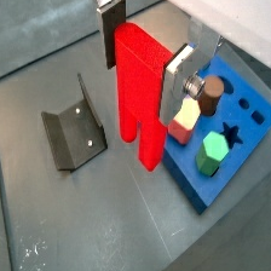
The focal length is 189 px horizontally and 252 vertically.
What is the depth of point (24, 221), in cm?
36.3
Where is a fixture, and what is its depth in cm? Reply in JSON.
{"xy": [73, 125], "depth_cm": 44.0}
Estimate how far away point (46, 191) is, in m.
0.386
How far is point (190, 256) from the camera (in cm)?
31.7
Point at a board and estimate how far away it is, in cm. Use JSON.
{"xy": [240, 147], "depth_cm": 35.9}
